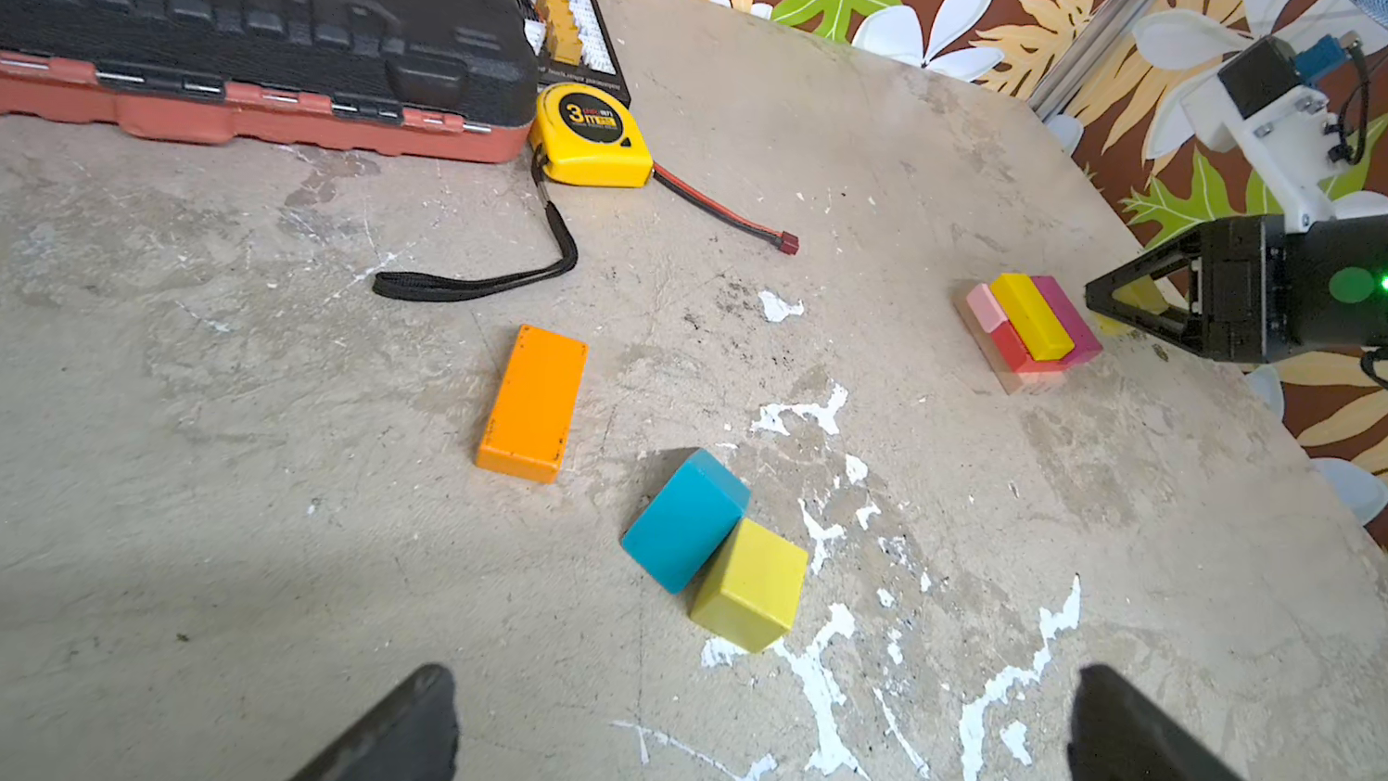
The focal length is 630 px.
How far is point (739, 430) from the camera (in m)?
0.297
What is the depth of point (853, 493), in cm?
30.7
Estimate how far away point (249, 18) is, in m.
0.229
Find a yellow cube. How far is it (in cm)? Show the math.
Position in the image: (745, 602)
Opposite edges: (711, 565), (797, 611)
Size in pixels = √((797 - 711)² + (611 - 565)²) = 98 px
Real size ≈ 3.4 cm
Distance from the camera = focal length · real size / size in pixels = 630 · 3.4 / 98 = 21.9 cm
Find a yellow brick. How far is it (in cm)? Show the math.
Position in the image: (1049, 343)
Opposite edges: (1002, 275), (1059, 359)
Size in pixels = √((1059 - 1002)² + (359 - 275)²) = 102 px
Real size ≈ 6.2 cm
Distance from the camera = focal length · real size / size in pixels = 630 · 6.2 / 102 = 38.3 cm
